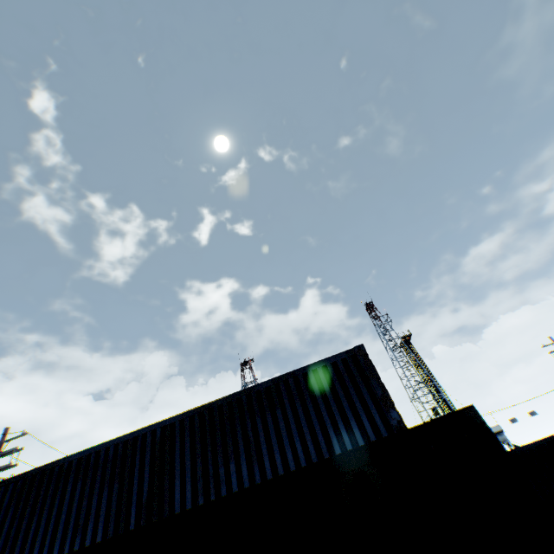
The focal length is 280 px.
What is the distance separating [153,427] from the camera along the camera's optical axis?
27.0 feet

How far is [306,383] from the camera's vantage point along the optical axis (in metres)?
7.87

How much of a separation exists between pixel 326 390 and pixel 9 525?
9412 mm

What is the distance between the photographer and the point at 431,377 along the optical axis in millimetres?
47812

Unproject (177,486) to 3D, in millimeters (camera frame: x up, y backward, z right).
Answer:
(-5361, -7074, -2553)

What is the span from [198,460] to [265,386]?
99.2 inches

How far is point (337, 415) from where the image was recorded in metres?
7.12

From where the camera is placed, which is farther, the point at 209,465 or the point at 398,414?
the point at 209,465

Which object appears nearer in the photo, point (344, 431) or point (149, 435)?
point (344, 431)

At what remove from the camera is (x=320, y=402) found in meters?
7.43

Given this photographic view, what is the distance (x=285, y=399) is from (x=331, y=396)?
50.2 inches

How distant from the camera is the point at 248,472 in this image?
687cm

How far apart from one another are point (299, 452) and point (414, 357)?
51.8 metres

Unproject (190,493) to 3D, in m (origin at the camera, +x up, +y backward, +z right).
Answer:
(-5.40, -6.90, -2.17)

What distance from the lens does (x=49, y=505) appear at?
25.0ft

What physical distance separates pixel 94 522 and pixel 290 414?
5643mm

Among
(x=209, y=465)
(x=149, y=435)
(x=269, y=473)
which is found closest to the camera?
(x=269, y=473)

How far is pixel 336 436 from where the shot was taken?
6.84 metres

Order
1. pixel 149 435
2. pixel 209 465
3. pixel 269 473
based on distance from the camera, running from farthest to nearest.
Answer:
pixel 149 435, pixel 209 465, pixel 269 473

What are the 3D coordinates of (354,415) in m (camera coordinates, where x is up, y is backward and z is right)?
(-3.52, -7.02, 1.96)

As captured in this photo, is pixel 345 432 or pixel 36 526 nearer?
pixel 345 432

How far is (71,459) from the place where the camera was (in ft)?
27.1

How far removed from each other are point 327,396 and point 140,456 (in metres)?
5.52
